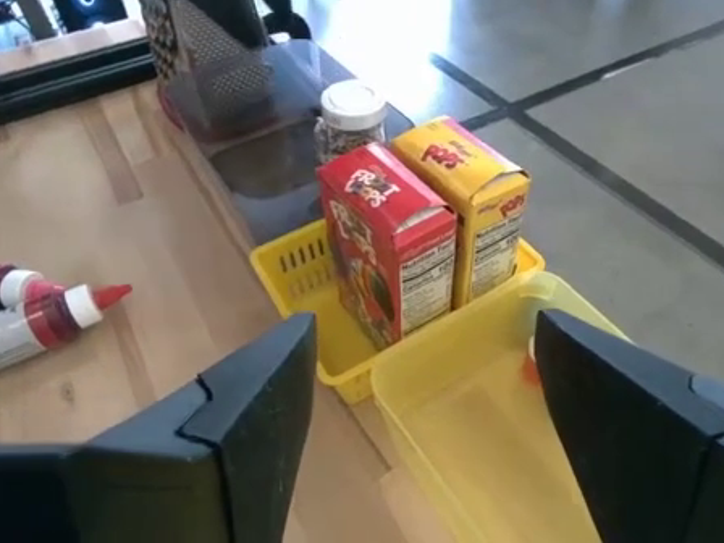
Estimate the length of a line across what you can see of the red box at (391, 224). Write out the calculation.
True size ≈ 10.5 cm
Edges: (375, 143), (412, 330)
Size in pixels = √((412 - 375)² + (330 - 143)²) = 191 px
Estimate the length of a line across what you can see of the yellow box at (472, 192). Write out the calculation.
True size ≈ 10.1 cm
Edges: (443, 117), (505, 278)
Size in pixels = √((505 - 443)² + (278 - 117)²) = 173 px
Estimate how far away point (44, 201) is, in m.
0.461
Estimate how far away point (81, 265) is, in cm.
40.7
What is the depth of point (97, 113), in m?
0.557
